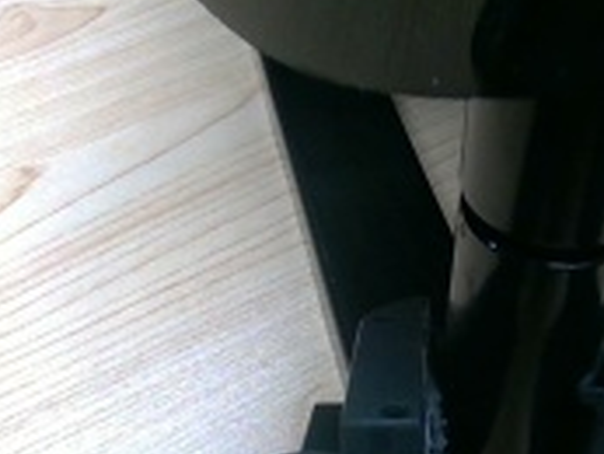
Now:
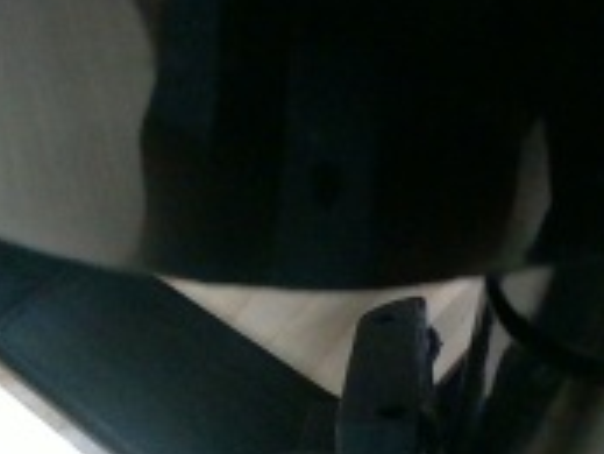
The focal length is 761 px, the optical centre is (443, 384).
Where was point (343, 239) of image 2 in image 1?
moved
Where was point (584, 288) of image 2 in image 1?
on the gripper
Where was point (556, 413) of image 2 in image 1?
on the gripper
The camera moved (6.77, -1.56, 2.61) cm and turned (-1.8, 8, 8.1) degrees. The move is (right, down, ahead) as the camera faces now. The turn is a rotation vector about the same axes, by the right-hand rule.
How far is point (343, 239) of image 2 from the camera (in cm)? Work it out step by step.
Same point in image 1: it moved, so can't triangulate
Estimated depth ≈ 4.4 cm
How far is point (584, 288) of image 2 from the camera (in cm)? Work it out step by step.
Same point in image 1: it moves with the camera, so can't triangulate
Estimated depth ≈ 5.5 cm
